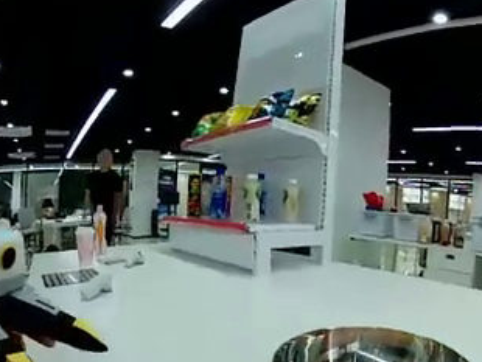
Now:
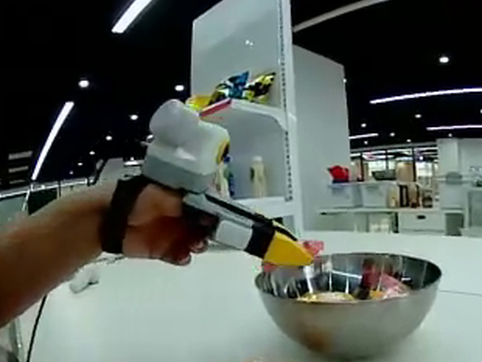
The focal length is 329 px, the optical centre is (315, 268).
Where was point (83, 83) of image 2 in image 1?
[127, 72]
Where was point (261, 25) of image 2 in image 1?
[313, 40]
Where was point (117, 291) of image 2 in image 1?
[131, 304]
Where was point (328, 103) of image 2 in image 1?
[371, 126]
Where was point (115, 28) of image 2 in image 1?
[164, 23]
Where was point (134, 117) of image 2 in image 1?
[175, 113]
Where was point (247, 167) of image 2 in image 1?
[282, 188]
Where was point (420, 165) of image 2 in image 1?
[454, 197]
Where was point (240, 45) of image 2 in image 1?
[289, 57]
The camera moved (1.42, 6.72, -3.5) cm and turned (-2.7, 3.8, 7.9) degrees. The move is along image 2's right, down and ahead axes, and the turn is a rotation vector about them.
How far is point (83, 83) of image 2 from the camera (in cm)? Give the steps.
Match in image 1: (127, 72)
Lens distortion: too large to triangulate
Depth by eye ≈ 280.4 cm
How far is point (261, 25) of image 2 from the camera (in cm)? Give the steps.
Match in image 1: (313, 40)
Lens distortion: too large to triangulate
Depth by eye ≈ 120.6 cm
